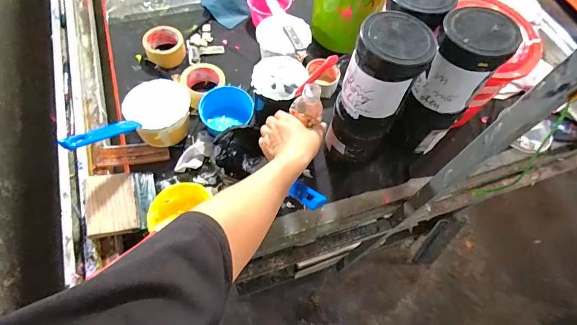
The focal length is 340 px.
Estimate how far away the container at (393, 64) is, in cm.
53.8
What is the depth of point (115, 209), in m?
0.639
